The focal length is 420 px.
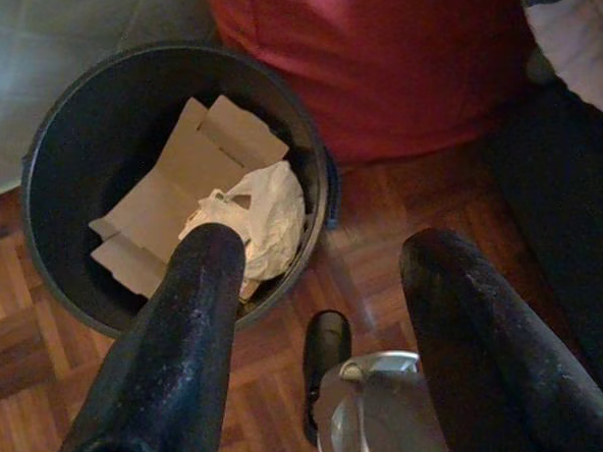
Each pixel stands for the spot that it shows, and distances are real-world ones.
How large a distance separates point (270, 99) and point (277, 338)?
371mm

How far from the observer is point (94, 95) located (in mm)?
407

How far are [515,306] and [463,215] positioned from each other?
0.61 metres

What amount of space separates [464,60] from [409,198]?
0.26m

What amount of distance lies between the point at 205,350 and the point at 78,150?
441mm

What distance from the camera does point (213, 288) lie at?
0.07 m

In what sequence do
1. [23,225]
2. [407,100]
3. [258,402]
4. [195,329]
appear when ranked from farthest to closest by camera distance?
[258,402] > [407,100] > [23,225] > [195,329]

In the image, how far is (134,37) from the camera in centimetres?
47.6

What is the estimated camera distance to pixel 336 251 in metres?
0.65

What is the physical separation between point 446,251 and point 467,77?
0.42 m

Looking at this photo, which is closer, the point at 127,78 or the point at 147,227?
the point at 127,78

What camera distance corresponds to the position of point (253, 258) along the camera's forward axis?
465 mm

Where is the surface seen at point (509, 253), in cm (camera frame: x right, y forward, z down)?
(31.8, 63.3, 4.3)

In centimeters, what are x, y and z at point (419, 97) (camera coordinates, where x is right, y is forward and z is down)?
(13.4, 47.2, -14.7)

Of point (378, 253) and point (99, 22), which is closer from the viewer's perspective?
point (99, 22)

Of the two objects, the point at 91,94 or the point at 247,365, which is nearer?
the point at 91,94

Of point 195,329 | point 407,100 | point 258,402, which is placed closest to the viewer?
point 195,329

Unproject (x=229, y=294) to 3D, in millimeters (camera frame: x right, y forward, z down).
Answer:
(-14, 81, 13)

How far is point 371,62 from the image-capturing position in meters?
0.40

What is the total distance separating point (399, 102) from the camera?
47.9cm

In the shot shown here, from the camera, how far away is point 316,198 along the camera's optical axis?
1.279 feet

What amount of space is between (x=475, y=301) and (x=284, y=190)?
392 millimetres

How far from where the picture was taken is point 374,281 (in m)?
0.64
